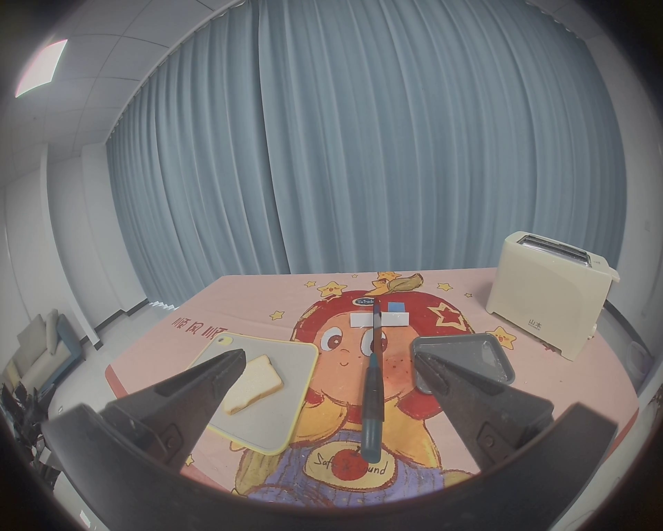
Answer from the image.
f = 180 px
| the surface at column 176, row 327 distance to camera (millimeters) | 404 |
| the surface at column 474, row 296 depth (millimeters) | 359 |
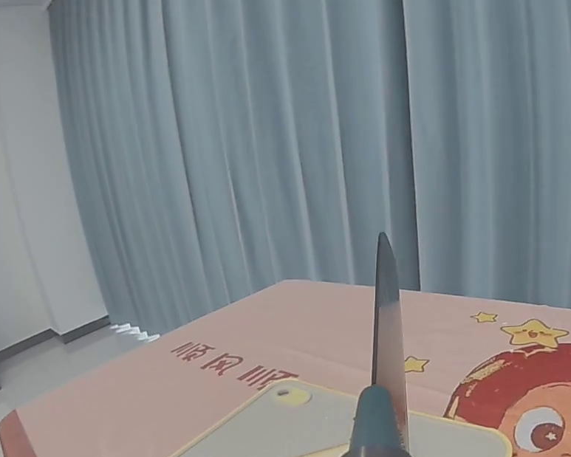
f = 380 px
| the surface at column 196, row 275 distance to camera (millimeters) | 2082 |
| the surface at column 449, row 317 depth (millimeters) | 485 |
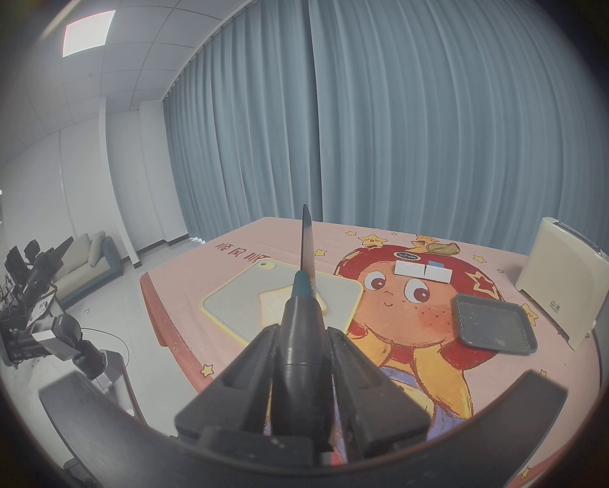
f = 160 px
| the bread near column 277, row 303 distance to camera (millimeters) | 250 |
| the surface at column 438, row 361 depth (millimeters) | 139 |
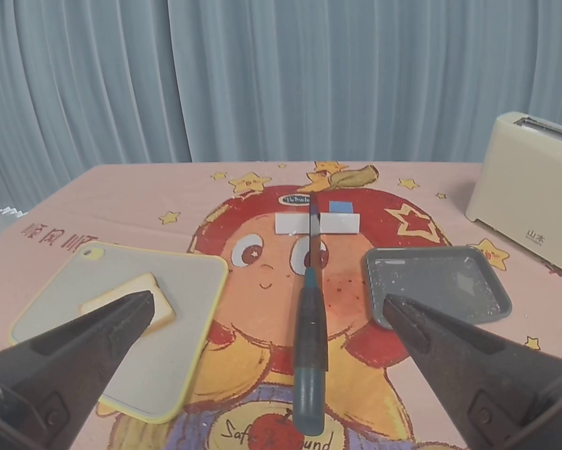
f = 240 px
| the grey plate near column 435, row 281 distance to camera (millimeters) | 251 |
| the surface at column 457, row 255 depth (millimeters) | 272 |
